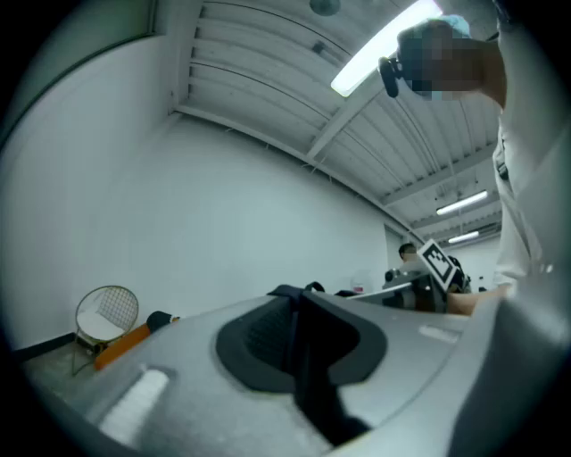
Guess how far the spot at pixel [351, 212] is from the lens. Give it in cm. Roughly 259.3 centimetres from the viewpoint.
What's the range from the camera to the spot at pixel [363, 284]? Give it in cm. Maybe 217.4 centimetres.
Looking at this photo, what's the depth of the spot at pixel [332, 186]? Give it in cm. It's 252.6 centimetres away.
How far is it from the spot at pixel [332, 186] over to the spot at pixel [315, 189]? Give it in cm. Roughly 49.7 centimetres.
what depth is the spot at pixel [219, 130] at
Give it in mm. I'd say 1710 millimetres.
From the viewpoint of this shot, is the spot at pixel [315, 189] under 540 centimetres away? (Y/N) Y.
